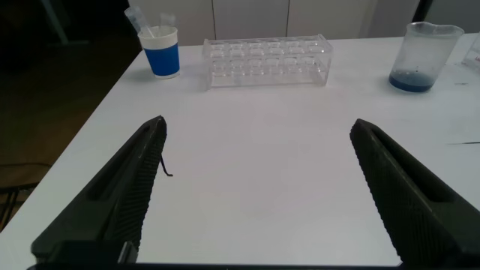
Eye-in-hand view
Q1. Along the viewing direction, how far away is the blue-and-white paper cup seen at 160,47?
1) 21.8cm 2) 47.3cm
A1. 2

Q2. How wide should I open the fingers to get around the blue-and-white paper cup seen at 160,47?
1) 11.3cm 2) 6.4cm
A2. 2

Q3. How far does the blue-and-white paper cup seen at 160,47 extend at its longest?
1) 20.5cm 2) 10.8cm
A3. 2

